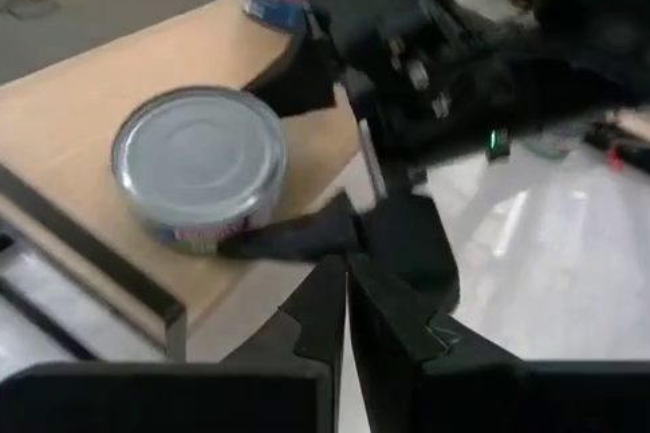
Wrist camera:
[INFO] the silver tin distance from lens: 0.203 meters
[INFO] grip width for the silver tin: 0.083 meters
